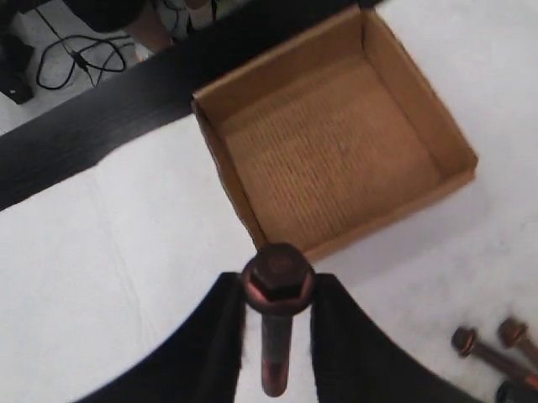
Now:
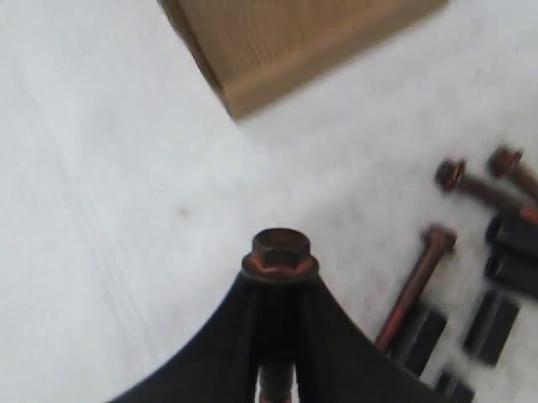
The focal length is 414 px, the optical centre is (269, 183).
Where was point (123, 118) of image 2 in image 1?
[192, 292]
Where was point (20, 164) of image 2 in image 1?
[109, 319]
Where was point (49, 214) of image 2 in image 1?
[125, 363]
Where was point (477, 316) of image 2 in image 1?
out of view
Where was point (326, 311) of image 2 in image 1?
on the gripper
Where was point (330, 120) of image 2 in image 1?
hidden
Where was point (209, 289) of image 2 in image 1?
out of view
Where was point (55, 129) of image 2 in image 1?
[140, 294]
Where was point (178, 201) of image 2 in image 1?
hidden
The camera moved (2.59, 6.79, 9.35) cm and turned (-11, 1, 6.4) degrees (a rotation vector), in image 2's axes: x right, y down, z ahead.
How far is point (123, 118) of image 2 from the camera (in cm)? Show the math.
Same point in image 1: (192, 292)
Lens distortion: small
Corrected for the turn = (192, 292) rotated by (11, -1, -6.4) degrees = (195, 218)
Parallax in y = 218 − 118 = 100 px
Pixels from centre = 218 − 183 = 35 px
Depth = (focal length × move down − pixels from centre × move ahead) ÷ parallax = (414 × 6.79 − 35 × 9.35) ÷ 100 = (2811.06 − 327.25) ÷ 100 = 2483.81 ÷ 100 = 24.8 cm
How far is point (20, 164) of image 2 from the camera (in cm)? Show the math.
Same point in image 1: (109, 319)
Lens distortion: small
Corrected for the turn = (109, 319) rotated by (11, -1, -6.4) degrees = (120, 252)
Parallax in x = 120 − 20 = 100 px
Pixels from centre = 120 − 269 = -149 px
Depth = (focal length × move right − pixels from centre × move ahead) ÷ parallax = (414 × 2.59 − (-149) × 9.35) ÷ 100 = (1072.26 − (-1393.15)) ÷ 100 = 2465.41 ÷ 100 = 24.7 cm
